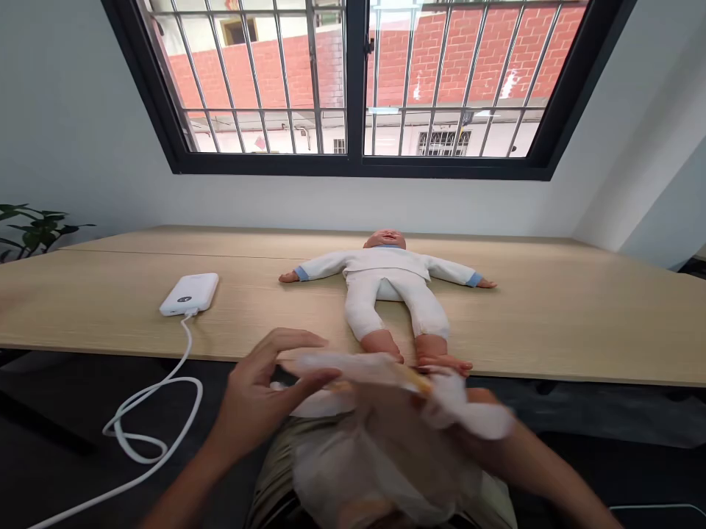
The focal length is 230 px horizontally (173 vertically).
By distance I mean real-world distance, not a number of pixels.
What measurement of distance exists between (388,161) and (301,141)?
4964mm

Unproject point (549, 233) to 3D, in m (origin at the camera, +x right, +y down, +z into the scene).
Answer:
(0.868, -0.183, 0.984)

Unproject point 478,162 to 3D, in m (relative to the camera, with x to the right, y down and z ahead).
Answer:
(0.492, -0.525, 0.879)

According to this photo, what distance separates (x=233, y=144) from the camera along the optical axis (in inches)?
199.27

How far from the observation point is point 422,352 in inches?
11.84

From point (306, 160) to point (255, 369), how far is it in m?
0.96

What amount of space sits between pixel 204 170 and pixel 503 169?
1.17 m

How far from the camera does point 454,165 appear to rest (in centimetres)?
88.8

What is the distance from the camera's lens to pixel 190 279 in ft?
1.60

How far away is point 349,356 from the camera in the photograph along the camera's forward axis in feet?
0.59

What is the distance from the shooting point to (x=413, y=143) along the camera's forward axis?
4153 mm

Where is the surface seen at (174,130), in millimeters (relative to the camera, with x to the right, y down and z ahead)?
(-633, -629, 850)

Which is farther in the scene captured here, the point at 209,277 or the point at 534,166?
the point at 534,166

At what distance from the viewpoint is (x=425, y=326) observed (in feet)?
1.05

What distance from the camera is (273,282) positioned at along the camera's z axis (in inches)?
21.43

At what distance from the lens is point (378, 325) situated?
1.083ft

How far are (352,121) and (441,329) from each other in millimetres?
905

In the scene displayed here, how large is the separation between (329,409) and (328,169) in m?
0.95

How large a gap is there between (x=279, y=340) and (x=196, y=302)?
0.32m
